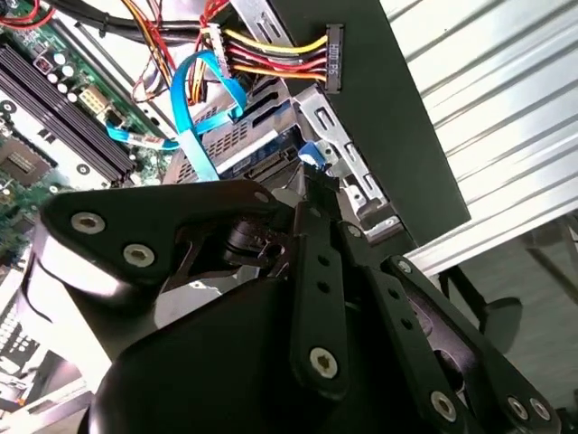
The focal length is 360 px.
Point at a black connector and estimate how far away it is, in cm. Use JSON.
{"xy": [334, 56], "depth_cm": 13.1}
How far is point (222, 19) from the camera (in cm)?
13.8
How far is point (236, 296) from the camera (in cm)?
8.0
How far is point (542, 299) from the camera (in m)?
1.628
